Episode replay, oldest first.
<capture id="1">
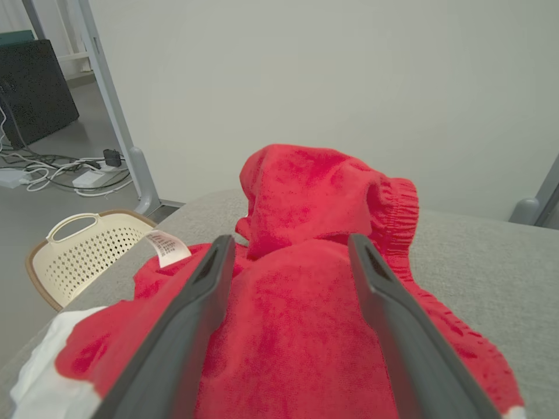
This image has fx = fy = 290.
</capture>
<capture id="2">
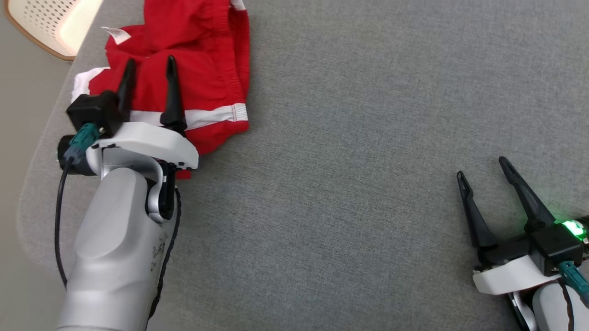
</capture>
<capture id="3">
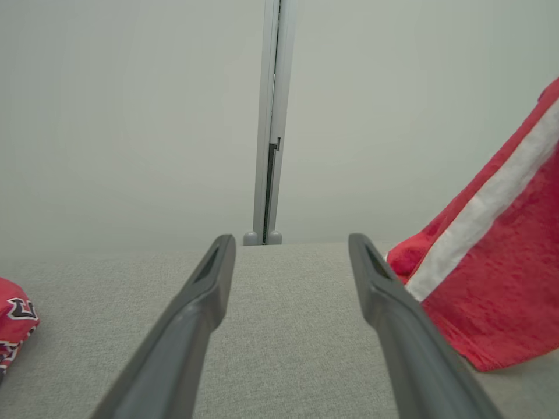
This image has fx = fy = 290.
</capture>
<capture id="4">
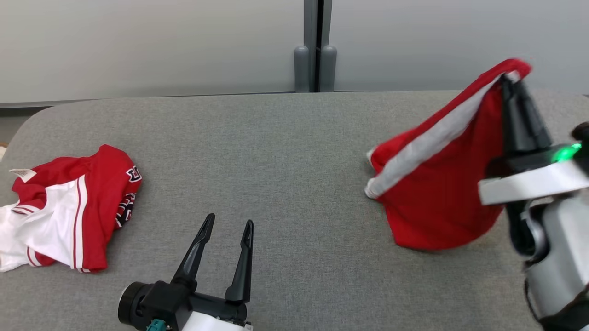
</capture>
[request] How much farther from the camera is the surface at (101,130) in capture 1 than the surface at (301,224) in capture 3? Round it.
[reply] 0.87 m
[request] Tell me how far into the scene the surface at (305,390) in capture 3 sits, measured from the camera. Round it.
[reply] Approx. 0.22 m
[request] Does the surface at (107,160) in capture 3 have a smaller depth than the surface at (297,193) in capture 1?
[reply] Nope
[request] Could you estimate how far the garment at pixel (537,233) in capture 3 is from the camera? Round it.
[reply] Approx. 0.23 m
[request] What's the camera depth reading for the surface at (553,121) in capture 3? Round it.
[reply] Approx. 0.22 m
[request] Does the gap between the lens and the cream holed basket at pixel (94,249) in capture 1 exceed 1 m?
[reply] Nope
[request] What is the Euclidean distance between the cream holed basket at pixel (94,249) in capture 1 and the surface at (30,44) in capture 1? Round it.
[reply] Approx. 1.43 m
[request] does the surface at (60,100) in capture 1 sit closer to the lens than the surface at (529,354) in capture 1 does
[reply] Nope
